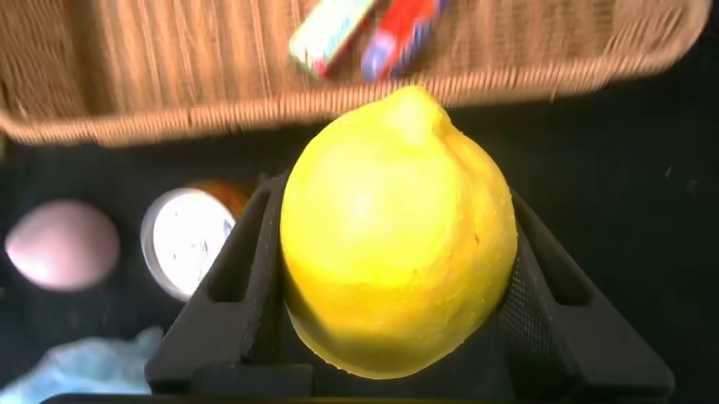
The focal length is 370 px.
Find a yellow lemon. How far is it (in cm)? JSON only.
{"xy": [398, 228], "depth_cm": 7.9}
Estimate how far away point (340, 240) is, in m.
0.083
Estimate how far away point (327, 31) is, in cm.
23.1
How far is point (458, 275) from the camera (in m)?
0.084
